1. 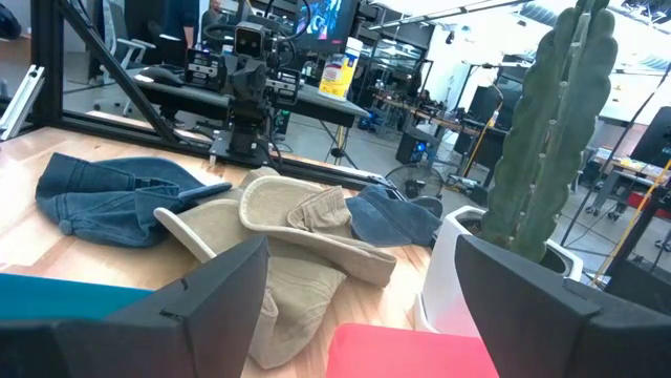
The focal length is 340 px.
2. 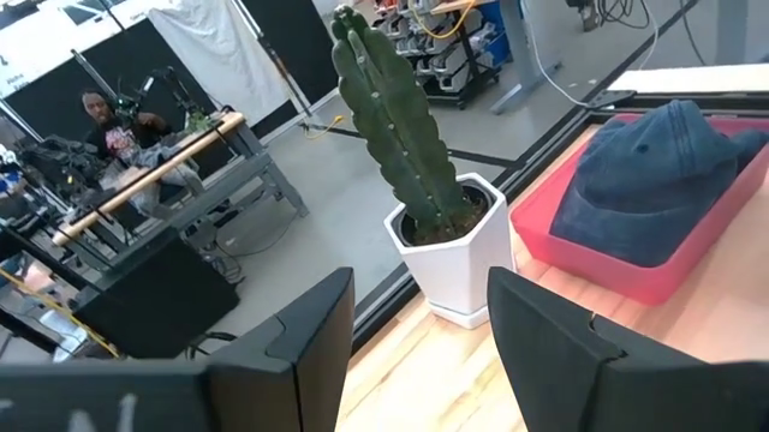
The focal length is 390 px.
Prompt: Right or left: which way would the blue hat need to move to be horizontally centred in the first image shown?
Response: right

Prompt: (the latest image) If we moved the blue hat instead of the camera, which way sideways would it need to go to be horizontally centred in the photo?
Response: left

